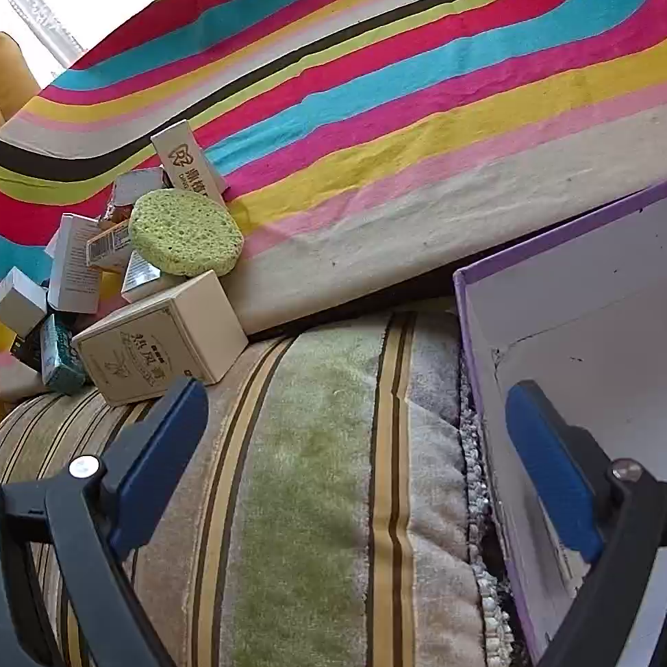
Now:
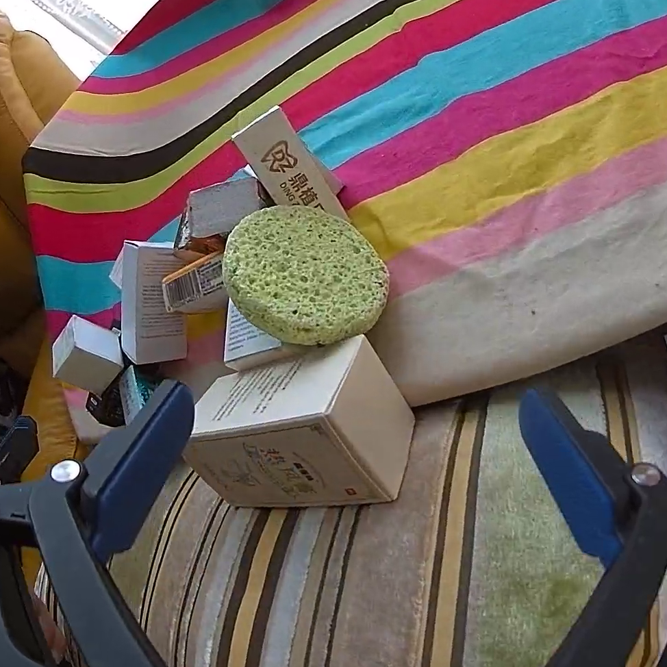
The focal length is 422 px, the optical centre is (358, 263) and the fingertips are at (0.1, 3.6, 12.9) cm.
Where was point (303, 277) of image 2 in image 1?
[181, 231]
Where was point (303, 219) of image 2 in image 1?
[190, 199]
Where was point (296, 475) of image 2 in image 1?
[153, 358]
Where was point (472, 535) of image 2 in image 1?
[262, 400]
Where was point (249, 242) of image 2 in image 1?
[149, 206]
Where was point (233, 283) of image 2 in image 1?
[133, 226]
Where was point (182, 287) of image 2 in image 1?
[100, 246]
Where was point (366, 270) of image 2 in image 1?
[227, 235]
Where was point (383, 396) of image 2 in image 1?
[223, 313]
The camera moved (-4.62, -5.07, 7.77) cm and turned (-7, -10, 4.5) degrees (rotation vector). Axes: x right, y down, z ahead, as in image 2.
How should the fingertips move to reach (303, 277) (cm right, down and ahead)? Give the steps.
In image 1: (181, 231)
Lens distortion: small
Corrected for the turn = (181, 231) rotated by (7, 10, -4.5) degrees = (257, 192)
Shift in y = 192 − 277 = -85 px
Pixels from centre = 192 − 263 = -71 px
Depth = (focal length × move down − pixels from centre × move ahead) / shift = (422 × (-5.07) − (-71) × 7.77) / (-85) = (-2139.54 − (-551.67)) / (-85) = -1587.87 / (-85) = 18.7 cm
Right of the camera = (x − centre x) × depth / focal length = (303 − 358) × 18.7 / 422 = -2.4 cm
Down from the camera = (y − centre y) × depth / focal length = (277 − 263) × 18.7 / 422 = 0.6 cm
From the fingertips = (right, down, depth) − fingertips = (-2.4, 0.6, 18.7) − (0.1, 3.6, 12.9) = (-2.5, -3.0, 5.8) cm
Between the fingers? no
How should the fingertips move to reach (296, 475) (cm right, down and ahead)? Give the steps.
In image 1: (153, 358)
Lens distortion: large, but it mostly cancels out here
Corrected for the turn = (153, 358) rotated by (7, 10, -4.5) degrees = (246, 312)
Shift in y = 312 − 475 = -163 px
Pixels from centre = 312 − 263 = 49 px
Depth = (focal length × move down − pixels from centre × move ahead) / shift = (422 × (-5.07) − 49 × 7.77) / (-163) = (-2139.54 − 380.73) / (-163) = -2520.27 / (-163) = 15.5 cm
Right of the camera ≈ -2.5 cm
Down from the camera ≈ 8.7 cm
From the fingertips = (right, down, depth) − fingertips = (-2.5, 8.7, 15.5) − (0.1, 3.6, 12.9) = (-2.6, 5.1, 2.6) cm
Between the fingers? no
